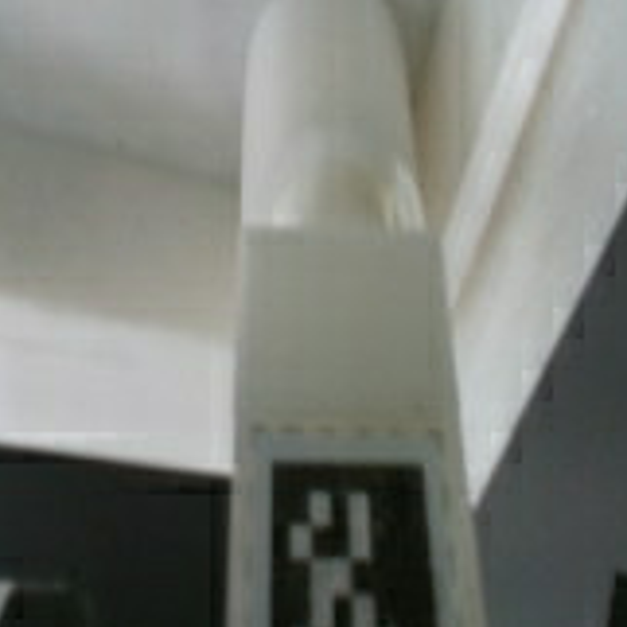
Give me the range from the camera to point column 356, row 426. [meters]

0.080 meters

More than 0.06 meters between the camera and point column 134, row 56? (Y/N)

Y

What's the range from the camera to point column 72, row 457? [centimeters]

18.8 centimeters

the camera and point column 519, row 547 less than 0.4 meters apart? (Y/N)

Y

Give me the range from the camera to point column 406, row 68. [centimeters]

12.3 centimeters

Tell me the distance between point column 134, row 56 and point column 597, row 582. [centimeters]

21.3 centimeters

